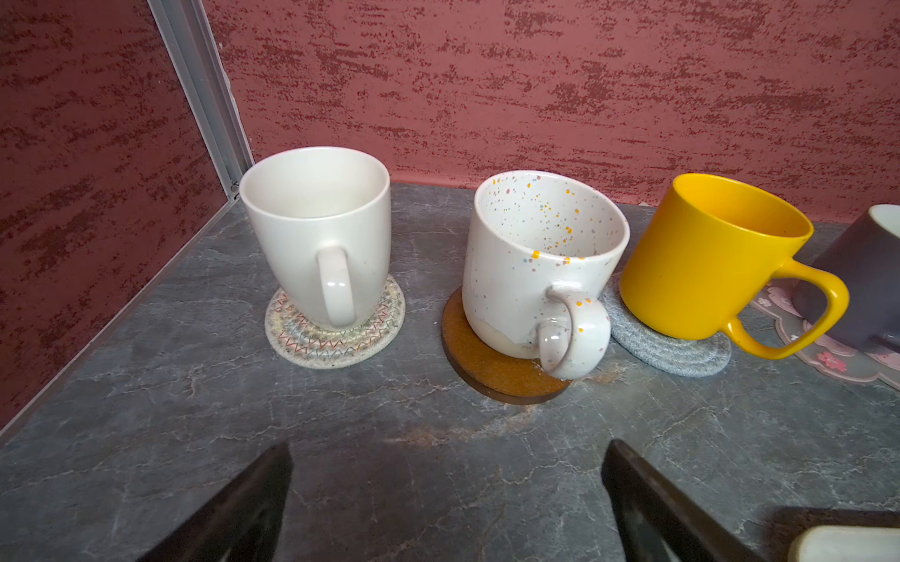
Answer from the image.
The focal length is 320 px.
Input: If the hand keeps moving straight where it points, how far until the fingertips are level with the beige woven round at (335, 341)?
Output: About 12.4cm
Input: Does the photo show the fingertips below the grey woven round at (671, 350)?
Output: Yes
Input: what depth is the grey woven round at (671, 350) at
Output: About 24.8cm
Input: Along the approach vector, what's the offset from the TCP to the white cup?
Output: About 9.0cm
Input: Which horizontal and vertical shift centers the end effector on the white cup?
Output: Left: 6.3cm, up: 3.7cm
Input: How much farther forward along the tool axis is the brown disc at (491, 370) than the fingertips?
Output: About 10.5cm
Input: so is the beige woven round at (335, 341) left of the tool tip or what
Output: Yes
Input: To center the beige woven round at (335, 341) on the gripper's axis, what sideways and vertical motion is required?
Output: Left: 8.0cm, down: 5.4cm
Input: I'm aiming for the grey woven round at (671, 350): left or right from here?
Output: Right
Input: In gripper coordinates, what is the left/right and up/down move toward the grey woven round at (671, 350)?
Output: Right: 17.7cm, down: 7.1cm
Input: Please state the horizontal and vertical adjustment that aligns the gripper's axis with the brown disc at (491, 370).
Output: Right: 3.1cm, down: 6.3cm
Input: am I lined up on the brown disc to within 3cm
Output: No
